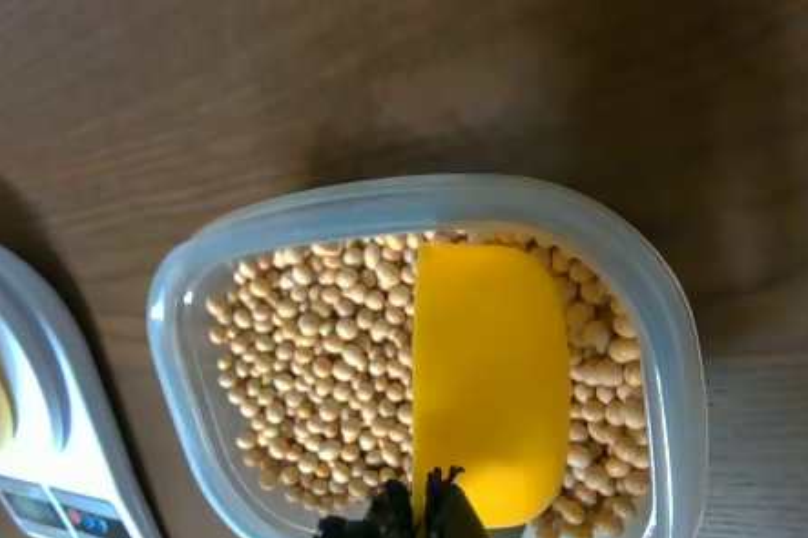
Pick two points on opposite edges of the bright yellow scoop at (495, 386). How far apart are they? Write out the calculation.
Physical size ≈ 3.1 cm
Edges: (413, 386), (564, 386)
Size in the image = 564 − 413 = 151 px
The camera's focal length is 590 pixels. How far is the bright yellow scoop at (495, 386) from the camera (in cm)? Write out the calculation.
Distance = focal length × physical size / size in the image = 590 × 3.1 / 151 = 12.1 cm
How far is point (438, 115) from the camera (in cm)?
19.9
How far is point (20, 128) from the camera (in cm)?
30.2
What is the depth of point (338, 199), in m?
0.15
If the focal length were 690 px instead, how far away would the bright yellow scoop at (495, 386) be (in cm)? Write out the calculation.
Distance = focal length × physical size / size in the image = 690 × 3.1 / 151 = 14.2 cm
